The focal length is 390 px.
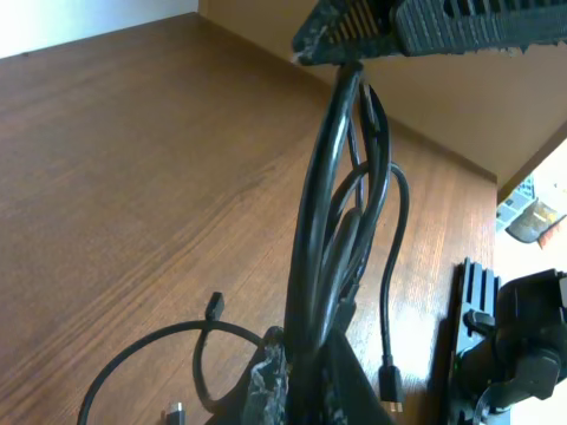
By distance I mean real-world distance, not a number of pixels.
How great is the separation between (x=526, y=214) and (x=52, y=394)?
2505mm

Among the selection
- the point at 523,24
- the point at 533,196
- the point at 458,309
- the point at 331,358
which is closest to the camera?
the point at 331,358

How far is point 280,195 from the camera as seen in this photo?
0.567 metres

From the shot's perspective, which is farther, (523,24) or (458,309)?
(458,309)

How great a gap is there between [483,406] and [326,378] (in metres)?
0.390

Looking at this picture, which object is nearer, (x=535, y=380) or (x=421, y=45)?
(x=421, y=45)

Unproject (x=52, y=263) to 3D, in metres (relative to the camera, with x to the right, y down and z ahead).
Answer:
(-0.230, 0.051, 0.399)

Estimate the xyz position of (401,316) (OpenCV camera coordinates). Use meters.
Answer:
(0.148, 0.132, 0.472)

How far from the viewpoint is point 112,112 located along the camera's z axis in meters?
0.591

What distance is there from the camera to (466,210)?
26.86 inches

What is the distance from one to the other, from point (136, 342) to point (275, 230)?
0.717 feet

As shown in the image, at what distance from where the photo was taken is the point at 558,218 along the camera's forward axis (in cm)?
221.7

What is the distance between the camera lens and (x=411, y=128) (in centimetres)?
85.6

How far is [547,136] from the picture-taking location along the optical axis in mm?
730

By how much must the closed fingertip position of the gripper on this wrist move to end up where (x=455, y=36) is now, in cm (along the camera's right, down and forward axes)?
(4.7, -8.9, 2.0)

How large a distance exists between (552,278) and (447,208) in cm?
35.4

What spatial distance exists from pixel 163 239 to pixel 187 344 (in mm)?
132

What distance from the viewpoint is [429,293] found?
51.3cm

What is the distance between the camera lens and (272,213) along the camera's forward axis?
0.537 meters

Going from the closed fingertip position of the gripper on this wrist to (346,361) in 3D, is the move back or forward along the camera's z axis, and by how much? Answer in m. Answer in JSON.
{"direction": "back", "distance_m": 0.020}

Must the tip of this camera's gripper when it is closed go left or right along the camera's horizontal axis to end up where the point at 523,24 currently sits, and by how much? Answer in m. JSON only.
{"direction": "right", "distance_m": 0.069}

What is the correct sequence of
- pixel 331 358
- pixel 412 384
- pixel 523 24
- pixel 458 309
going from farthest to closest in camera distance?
pixel 458 309
pixel 412 384
pixel 523 24
pixel 331 358

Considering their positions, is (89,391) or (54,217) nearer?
(89,391)

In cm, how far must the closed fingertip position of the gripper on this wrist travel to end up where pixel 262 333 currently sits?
32.7

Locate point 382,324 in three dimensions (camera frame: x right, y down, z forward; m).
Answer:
(0.117, 0.132, 0.446)

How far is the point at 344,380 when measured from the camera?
0.225 feet

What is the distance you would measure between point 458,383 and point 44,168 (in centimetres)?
53.7
